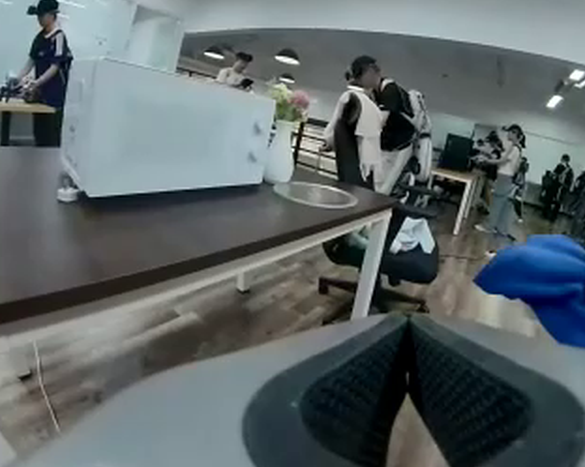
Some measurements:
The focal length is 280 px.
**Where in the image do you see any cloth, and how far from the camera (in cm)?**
[557, 276], 13.9 cm

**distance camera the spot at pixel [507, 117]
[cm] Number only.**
355.4

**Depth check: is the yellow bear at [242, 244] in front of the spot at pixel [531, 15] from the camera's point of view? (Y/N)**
not in frame

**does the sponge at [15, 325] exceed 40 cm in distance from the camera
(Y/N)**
not visible

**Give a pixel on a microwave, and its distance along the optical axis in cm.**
[164, 130], 59.3 cm

